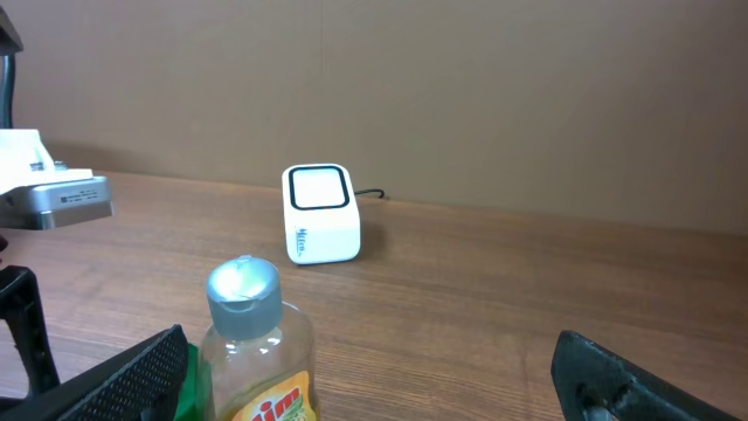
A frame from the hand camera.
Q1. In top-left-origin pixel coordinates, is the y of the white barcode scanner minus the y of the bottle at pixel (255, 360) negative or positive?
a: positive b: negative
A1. b: negative

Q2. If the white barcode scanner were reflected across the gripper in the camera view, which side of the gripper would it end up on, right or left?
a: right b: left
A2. a: right

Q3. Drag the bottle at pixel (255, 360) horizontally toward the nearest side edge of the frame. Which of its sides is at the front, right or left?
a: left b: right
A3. a: left

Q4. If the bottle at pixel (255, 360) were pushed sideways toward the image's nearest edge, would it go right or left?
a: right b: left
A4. b: left

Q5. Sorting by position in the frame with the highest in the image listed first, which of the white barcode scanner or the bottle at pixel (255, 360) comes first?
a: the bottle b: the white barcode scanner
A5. b: the white barcode scanner

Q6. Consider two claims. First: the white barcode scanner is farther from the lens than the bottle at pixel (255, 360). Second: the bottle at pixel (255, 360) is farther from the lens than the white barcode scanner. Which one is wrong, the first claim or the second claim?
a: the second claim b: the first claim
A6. a: the second claim

